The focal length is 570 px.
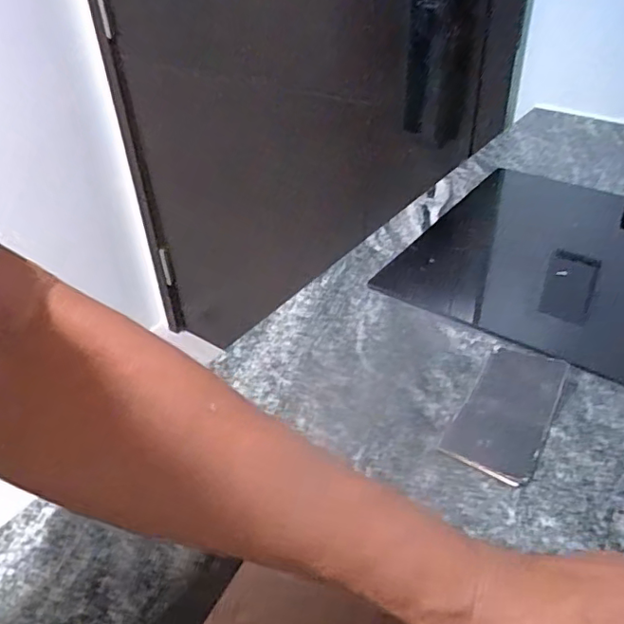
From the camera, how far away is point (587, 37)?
1013mm

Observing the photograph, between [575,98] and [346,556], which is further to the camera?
[575,98]

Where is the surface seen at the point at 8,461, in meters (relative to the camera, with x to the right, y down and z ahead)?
(-0.123, 0.060, 0.231)

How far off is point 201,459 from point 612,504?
0.240 m

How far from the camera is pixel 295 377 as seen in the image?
41.5 cm

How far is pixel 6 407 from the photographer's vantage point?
221 millimetres

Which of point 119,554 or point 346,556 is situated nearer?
point 346,556

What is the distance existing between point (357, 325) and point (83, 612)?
0.268 meters

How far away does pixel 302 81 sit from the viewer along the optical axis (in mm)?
1010

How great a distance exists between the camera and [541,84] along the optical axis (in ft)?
3.743

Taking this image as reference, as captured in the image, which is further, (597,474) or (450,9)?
(450,9)

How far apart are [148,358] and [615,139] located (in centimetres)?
73.0

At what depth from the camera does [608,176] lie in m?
0.662

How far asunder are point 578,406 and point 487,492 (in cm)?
10.0

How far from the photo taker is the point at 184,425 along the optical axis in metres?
0.229

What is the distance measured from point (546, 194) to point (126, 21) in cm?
101.6

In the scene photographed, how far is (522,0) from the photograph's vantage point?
939 mm

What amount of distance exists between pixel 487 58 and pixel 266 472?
1.086m

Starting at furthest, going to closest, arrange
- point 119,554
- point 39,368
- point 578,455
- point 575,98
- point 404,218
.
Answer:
point 575,98, point 404,218, point 578,455, point 119,554, point 39,368

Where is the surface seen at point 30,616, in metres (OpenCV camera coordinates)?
(-0.141, 0.153, 0.288)

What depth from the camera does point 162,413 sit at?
227 mm

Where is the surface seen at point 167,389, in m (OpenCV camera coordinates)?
(-0.058, 0.031, 0.228)

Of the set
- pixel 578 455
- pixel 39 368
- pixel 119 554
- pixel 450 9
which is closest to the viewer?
pixel 39 368
